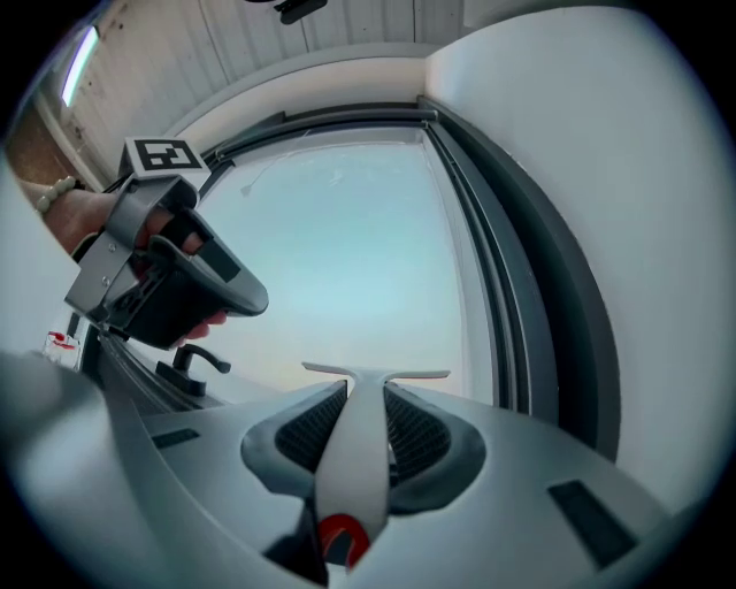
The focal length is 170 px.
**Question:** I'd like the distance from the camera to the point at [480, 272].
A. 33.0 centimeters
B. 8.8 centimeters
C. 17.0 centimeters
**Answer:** C

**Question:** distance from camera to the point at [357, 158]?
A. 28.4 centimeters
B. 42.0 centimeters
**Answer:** B

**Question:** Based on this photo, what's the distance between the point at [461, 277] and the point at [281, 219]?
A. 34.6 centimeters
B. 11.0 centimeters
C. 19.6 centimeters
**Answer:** A

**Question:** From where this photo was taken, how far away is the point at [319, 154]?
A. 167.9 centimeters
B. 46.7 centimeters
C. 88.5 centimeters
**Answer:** B

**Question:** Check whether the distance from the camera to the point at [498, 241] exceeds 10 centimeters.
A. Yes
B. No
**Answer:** A

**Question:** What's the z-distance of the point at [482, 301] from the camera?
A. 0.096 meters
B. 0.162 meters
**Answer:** B

